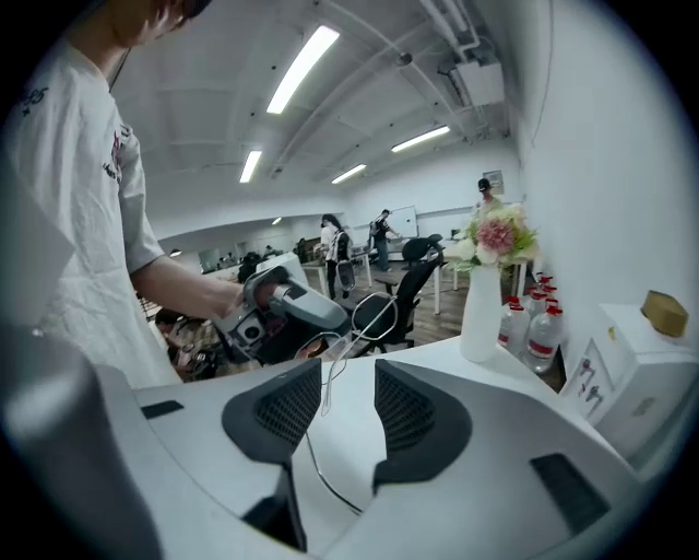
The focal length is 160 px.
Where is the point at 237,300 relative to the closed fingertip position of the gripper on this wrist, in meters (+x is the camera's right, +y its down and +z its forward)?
(-0.143, -0.022, 0.094)

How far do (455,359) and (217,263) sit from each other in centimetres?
572.1

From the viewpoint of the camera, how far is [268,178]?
174.73 inches

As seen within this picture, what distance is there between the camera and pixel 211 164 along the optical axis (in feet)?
9.836

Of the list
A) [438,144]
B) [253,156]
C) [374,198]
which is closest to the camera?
[253,156]

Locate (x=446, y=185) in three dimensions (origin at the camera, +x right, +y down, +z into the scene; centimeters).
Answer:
(268.9, -250.8, 376.8)

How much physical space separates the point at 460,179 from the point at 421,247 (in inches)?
168.04

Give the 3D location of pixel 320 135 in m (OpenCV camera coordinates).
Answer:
(-0.619, -3.286, 3.094)

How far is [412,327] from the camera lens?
1.300 m

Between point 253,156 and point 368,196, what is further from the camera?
point 368,196

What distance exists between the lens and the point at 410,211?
4698 mm

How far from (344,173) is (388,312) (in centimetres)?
469.2

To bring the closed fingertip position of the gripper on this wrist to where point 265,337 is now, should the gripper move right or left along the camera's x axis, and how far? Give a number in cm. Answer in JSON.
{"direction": "left", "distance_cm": 9.4}

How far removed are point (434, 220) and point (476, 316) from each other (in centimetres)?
489.8

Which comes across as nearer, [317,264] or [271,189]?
[317,264]

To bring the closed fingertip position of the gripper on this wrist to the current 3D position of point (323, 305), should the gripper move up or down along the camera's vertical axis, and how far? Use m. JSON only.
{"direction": "up", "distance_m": 0.024}

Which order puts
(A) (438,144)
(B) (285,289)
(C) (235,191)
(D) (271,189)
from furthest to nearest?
(D) (271,189) → (C) (235,191) → (A) (438,144) → (B) (285,289)

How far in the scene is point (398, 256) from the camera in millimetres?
5031

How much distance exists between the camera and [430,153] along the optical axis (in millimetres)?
3720

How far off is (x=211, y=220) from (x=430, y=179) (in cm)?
629.1

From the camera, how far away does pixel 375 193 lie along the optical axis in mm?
5297

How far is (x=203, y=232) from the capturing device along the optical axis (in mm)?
3840

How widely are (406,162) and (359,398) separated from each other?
573.5 cm

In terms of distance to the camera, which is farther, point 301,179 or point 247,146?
point 301,179

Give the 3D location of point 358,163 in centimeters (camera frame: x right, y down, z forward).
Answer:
(35.2, -352.5, 451.6)

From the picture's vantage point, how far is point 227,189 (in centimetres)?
381.3

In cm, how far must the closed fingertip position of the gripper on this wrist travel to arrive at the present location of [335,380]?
35.3
